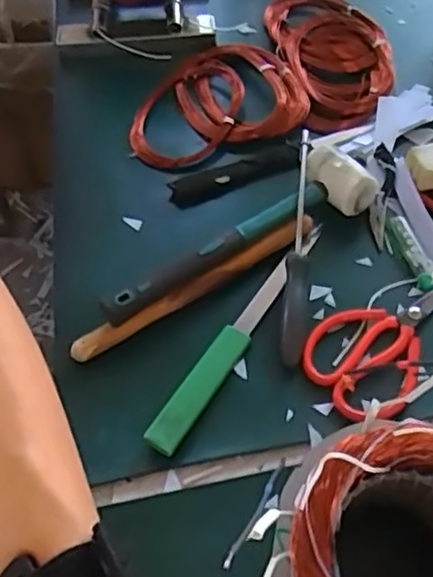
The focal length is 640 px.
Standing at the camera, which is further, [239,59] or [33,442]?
[239,59]

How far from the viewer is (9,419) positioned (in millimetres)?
267

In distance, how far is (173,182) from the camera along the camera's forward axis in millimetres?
657

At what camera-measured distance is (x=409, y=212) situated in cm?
62.3

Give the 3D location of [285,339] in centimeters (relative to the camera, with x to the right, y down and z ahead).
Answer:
(6.1, 4.3, 56.3)

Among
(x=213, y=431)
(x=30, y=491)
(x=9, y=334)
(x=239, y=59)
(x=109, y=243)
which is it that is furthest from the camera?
(x=239, y=59)

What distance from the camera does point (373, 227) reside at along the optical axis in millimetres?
625

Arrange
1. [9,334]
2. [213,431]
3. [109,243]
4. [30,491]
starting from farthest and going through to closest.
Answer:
[109,243], [213,431], [9,334], [30,491]

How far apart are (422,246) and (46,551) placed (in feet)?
1.509

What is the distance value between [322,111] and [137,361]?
34.8 cm

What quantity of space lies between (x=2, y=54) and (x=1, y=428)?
44.41 inches

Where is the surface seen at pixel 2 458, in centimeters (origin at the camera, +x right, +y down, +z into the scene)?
(-8.2, 6.4, 26.3)

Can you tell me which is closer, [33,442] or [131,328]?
[33,442]

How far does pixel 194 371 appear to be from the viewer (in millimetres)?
543

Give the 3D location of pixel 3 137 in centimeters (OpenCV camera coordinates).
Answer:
(-40.1, -28.6, 121.2)

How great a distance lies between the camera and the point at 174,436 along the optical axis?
511 mm

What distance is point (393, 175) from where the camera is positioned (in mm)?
642

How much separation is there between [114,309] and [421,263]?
0.283m

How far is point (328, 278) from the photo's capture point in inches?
23.45

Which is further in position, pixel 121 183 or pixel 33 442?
pixel 121 183

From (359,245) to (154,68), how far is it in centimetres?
33.8

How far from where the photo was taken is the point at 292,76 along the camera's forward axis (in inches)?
28.52

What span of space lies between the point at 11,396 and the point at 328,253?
1.300ft
